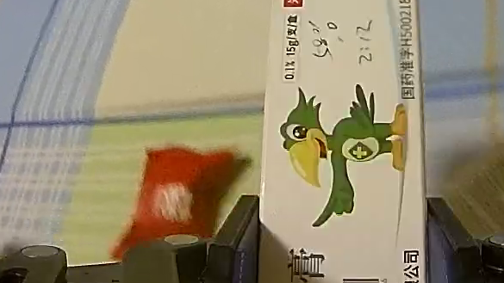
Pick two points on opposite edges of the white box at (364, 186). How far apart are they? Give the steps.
Real size ≈ 3.4 cm
Opposite edges: (261, 186), (424, 186)
Size in pixels = 424 − 261 = 163 px
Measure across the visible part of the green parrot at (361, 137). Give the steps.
Real size ≈ 2.6 cm
Opposite edges: (292, 164), (407, 120)
Size in pixels = √((407 − 292)² + (164 − 120)²) = 123 px
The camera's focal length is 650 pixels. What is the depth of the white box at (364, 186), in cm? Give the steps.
Distance from the camera = focal length × real size ÷ size in pixels = 650 × 3.4 ÷ 163 = 13.6 cm
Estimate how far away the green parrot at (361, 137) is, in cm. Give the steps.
Distance from the camera = focal length × real size ÷ size in pixels = 650 × 2.6 ÷ 123 = 13.7 cm
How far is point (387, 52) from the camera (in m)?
0.146
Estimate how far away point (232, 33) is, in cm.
33.9
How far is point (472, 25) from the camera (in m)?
0.287
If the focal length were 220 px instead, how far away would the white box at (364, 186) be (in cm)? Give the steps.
Distance from the camera = focal length × real size ÷ size in pixels = 220 × 3.4 ÷ 163 = 4.6 cm
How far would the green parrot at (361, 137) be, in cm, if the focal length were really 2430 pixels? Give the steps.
Distance from the camera = focal length × real size ÷ size in pixels = 2430 × 2.6 ÷ 123 = 51.4 cm
